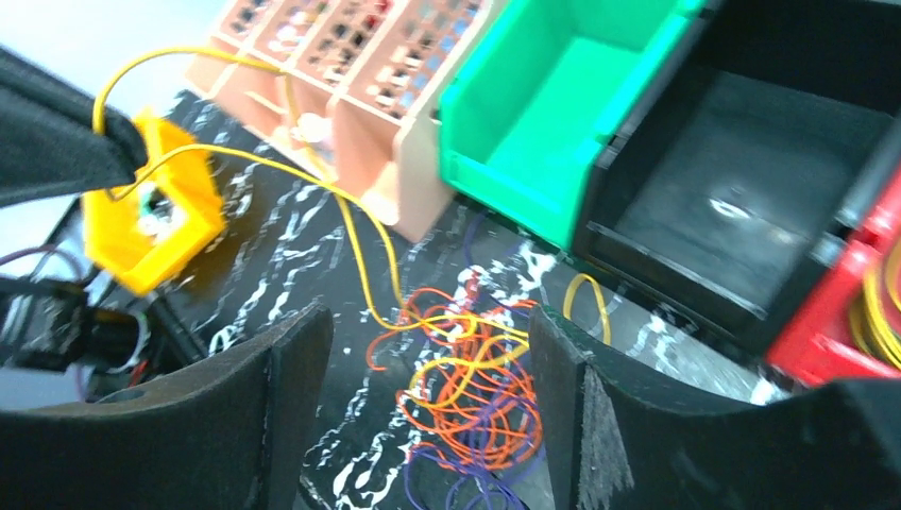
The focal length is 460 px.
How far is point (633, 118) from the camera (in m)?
0.254
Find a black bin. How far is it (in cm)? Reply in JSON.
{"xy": [736, 185], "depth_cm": 29.2}
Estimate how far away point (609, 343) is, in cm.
29.7
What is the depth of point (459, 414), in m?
0.323
